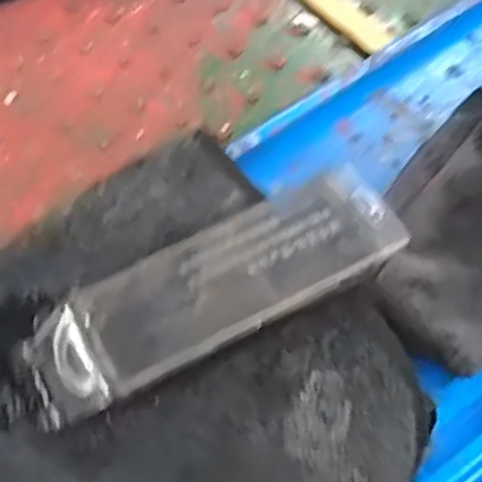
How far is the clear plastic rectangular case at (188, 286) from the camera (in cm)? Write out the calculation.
Endpoints: (31, 384), (388, 205)
Actual size ≈ 15.2 cm
Apparent size = √((388 - 31)² + (384 - 205)²) = 399 px
Focal length ≈ 700 px
Depth = focal length · actual size / apparent size = 700 · 15.2 / 399 = 26.7 cm
